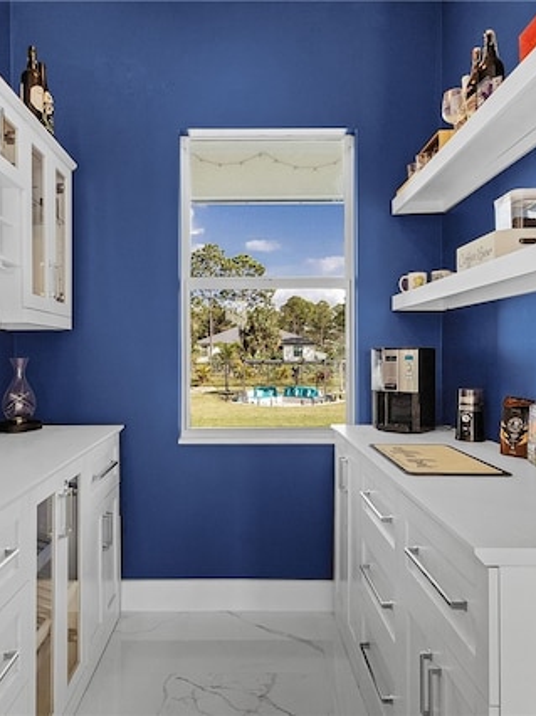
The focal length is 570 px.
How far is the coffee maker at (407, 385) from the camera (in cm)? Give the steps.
Opposite edges: (404, 347), (404, 432)
Real size ≈ 37.8 cm
Size in pixels = 432 - 347 = 85 px
Depth = focal length * real size / size in pixels = 570 * 37.8 / 85 = 253.5 cm
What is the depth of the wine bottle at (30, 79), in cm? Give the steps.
Opposite edges: (33, 46), (39, 120)
Real size ≈ 31.8 cm
Size in pixels = sqrt((39 - 33)^2 + (120 - 46)^2) = 74 px
Depth = focal length * real size / size in pixels = 570 * 31.8 / 74 = 244.9 cm
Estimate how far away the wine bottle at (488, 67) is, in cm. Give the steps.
Opposite edges: (493, 30), (479, 105)
Real size ≈ 25.8 cm
Size in pixels = sqrt((493 - 479)^2 + (105 - 30)^2) = 76 px
Depth = focal length * real size / size in pixels = 570 * 25.8 / 76 = 193.5 cm
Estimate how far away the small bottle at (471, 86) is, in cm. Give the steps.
Opposite edges: (474, 46), (466, 118)
Real size ≈ 25.5 cm
Size in pixels = sqrt((474 - 466)^2 + (118 - 46)^2) = 72 px
Depth = focal length * real size / size in pixels = 570 * 25.5 / 72 = 201.9 cm
